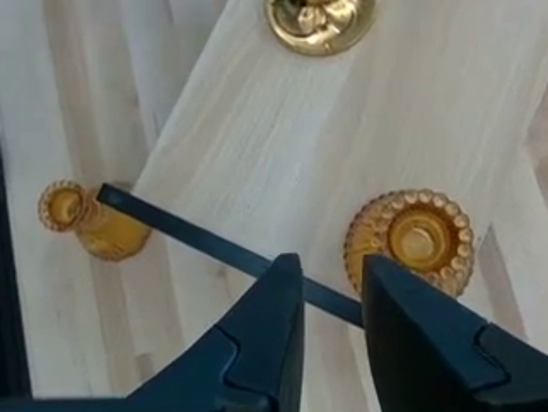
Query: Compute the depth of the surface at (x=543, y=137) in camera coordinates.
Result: Approx. 44.0 cm
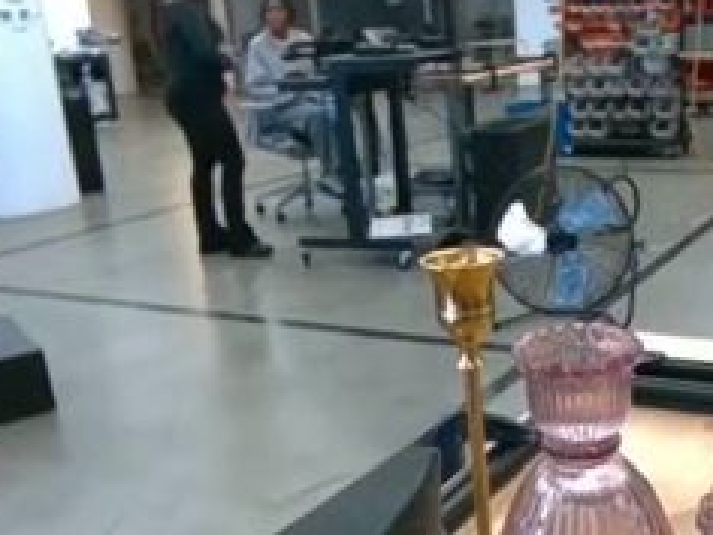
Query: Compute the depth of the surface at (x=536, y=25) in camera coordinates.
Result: Approx. 477.1 cm
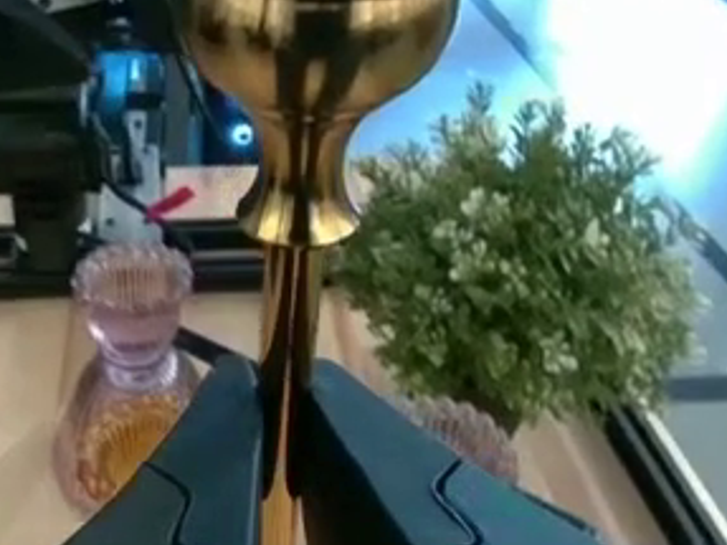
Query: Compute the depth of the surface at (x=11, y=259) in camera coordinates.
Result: Approx. 59.2 cm
